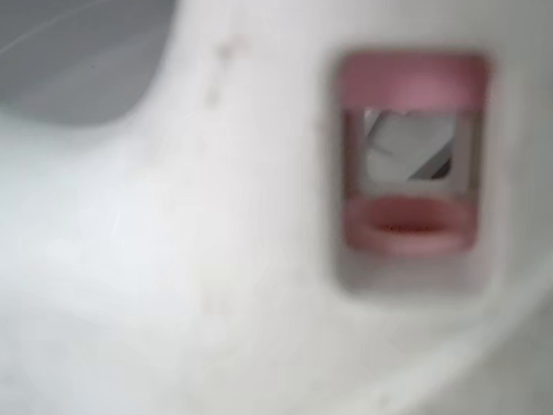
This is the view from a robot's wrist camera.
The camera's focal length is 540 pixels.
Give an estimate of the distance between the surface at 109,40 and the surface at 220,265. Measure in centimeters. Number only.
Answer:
52.1
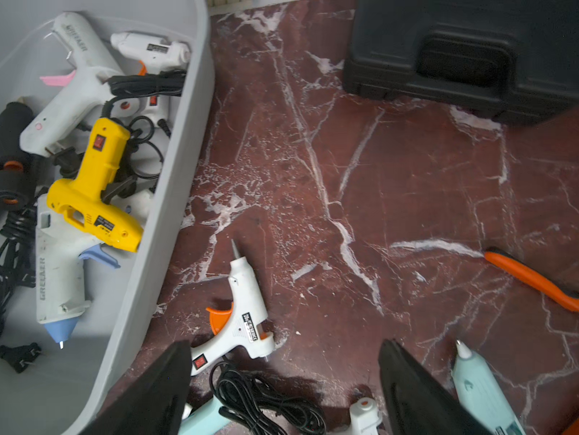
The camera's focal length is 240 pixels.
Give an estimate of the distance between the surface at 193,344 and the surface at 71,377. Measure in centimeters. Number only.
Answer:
14.3
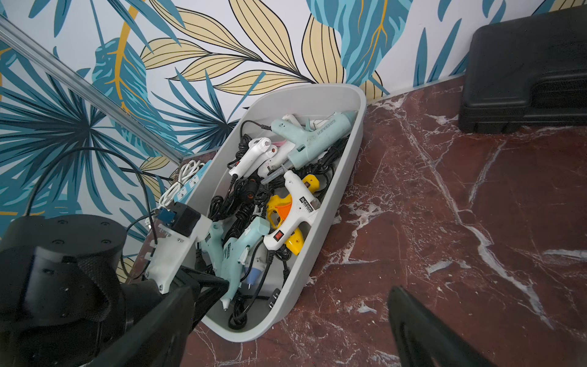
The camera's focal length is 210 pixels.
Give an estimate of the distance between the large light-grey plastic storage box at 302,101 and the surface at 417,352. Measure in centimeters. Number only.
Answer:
50.0
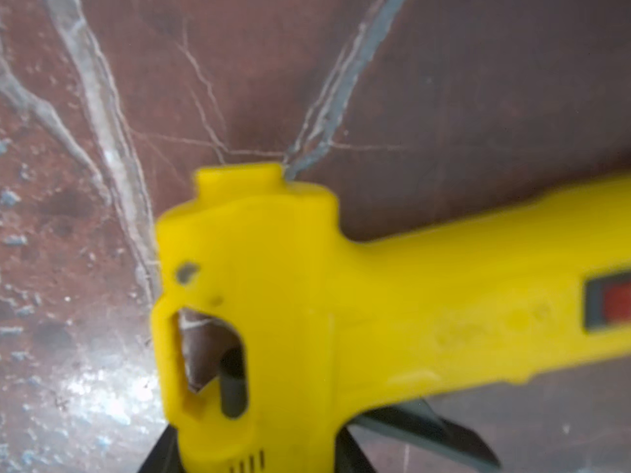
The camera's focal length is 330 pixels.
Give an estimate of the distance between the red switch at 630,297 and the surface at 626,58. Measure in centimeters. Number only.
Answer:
4.9
